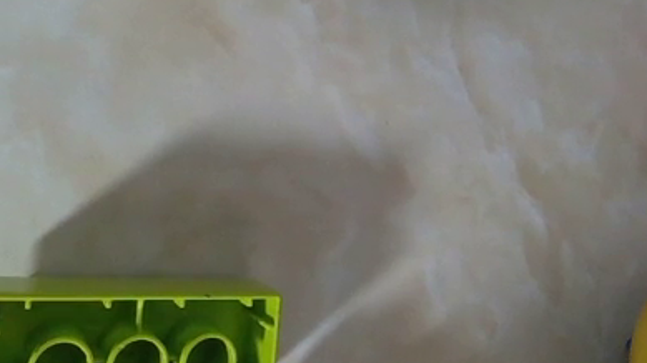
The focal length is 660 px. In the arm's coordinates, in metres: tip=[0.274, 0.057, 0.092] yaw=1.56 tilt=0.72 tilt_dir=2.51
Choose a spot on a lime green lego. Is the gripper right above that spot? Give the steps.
Lime green lego: at (97, 360)
Where the gripper would land: (161, 253)
Error right in the picture ≈ -0.018 m
Error up in the picture ≈ -0.020 m
Picture right, in the arm's axes = (cos(yaw), sin(yaw)) = (cos(1.56), sin(1.56)) = (0.011, 1.000)
Picture up, in the arm's axes = (-sin(yaw), cos(yaw)) = (-1.000, 0.011)
Move = error right · picture right + error up · picture up = -0.018 · (0.011, 1.000) + (-0.020) · (-1.000, 0.011) = (0.020, -0.018) m
Goal = tip + move = (0.274, 0.057) + (0.020, -0.018) = (0.294, 0.039) m
Length of the move = √(0.020² + (-0.018)²) = 0.027 m
Lined up (within 0.02 m)? 0.027 ≥ 0.02, so no
